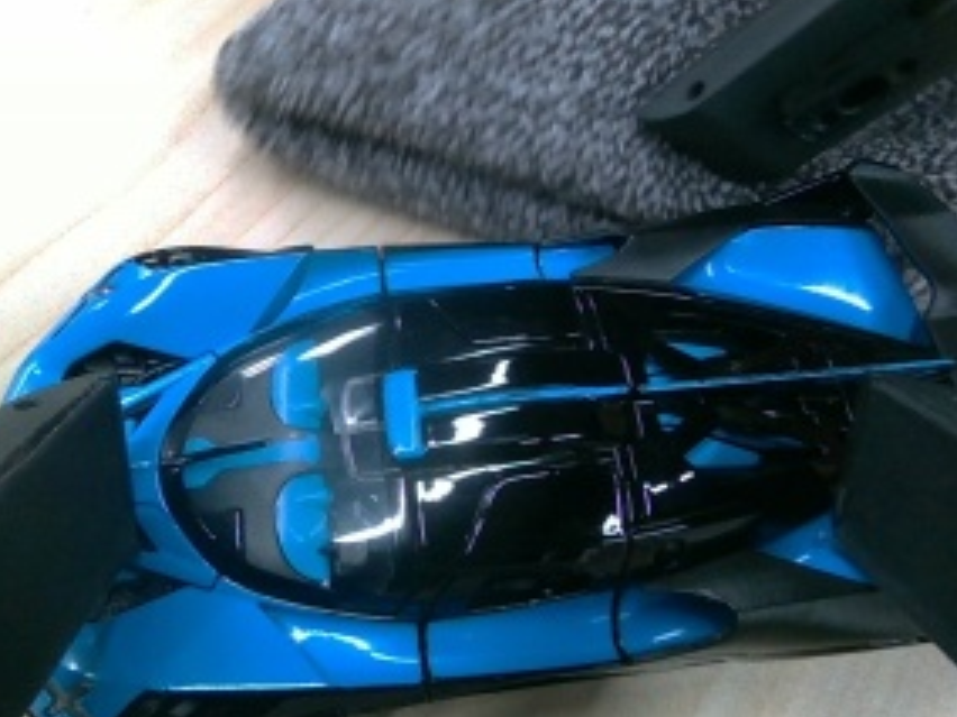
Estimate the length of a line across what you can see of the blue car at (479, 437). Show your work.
Real span ≈ 6.0 cm
Opposite edges: (456, 245), (509, 683)
Span in pixels = √((509 - 456)² + (683 - 245)²) = 441 px
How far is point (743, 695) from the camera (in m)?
0.11
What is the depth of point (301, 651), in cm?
8.4
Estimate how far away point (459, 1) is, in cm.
12.1
